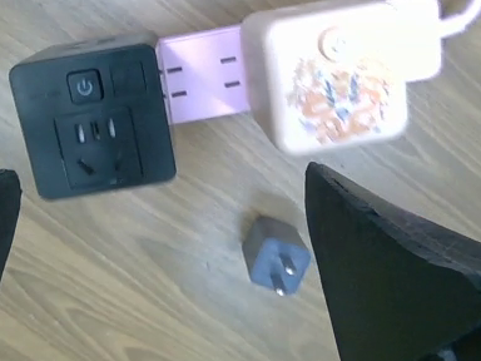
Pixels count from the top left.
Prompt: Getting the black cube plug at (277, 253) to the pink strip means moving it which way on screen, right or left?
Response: left

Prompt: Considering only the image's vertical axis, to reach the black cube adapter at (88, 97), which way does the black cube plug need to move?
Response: up

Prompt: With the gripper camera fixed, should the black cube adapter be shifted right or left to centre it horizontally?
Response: right

